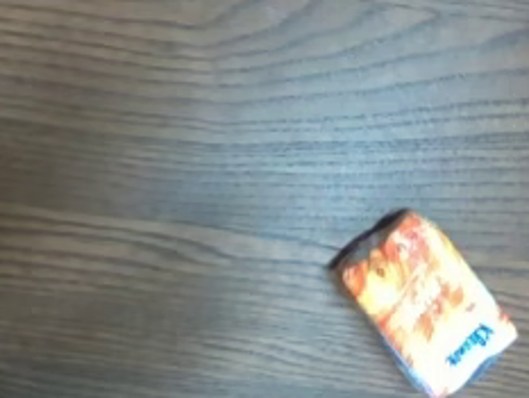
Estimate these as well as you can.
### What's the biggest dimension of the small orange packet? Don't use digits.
eighty-two millimetres

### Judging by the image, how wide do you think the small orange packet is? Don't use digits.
fifty-one millimetres

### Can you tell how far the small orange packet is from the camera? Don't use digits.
three hundred thirty-eight millimetres

